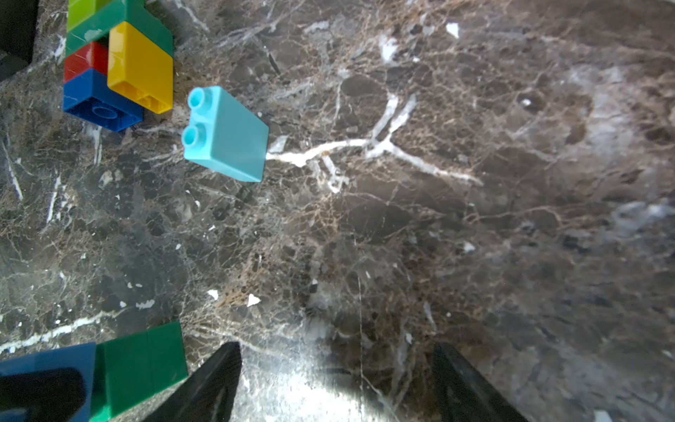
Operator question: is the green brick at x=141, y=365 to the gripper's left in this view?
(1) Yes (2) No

1

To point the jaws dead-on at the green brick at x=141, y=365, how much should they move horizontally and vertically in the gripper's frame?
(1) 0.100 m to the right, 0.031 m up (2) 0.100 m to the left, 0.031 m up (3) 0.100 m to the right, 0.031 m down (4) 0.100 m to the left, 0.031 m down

4

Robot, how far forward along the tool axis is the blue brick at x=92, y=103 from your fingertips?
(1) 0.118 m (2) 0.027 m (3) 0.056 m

1

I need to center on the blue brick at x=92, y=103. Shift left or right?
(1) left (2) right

1

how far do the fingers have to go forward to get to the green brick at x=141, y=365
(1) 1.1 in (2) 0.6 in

2

